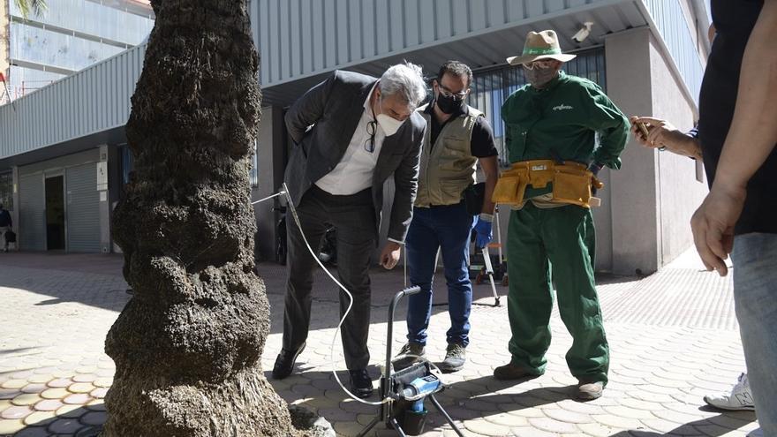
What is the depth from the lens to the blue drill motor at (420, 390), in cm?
251.0
